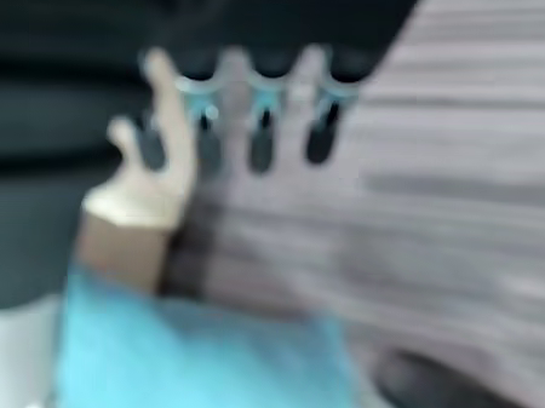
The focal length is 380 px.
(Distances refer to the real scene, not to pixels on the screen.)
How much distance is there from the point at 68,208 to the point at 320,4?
0.092 m

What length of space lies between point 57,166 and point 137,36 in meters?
0.044

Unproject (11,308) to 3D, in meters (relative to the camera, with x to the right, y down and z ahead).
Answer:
(-0.099, 0.039, 0.136)

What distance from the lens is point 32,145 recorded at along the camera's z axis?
9.5 cm

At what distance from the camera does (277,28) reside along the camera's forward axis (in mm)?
89

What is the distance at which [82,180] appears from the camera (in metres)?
0.112

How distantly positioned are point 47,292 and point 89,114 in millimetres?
84

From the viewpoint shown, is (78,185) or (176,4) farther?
(78,185)

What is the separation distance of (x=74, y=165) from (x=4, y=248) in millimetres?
42

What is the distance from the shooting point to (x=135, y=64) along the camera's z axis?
91mm

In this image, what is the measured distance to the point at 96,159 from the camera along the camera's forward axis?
0.362ft

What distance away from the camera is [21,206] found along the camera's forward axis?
10.8cm

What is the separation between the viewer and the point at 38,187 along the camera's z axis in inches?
4.12

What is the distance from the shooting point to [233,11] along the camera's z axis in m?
0.087

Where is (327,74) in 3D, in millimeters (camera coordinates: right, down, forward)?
(13, -32, 99)

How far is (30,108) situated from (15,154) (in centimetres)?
1.5

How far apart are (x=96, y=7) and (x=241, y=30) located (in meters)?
0.032

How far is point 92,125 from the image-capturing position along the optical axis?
9.9 centimetres

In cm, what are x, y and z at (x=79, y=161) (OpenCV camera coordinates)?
(-5.5, -1.2, 10.6)
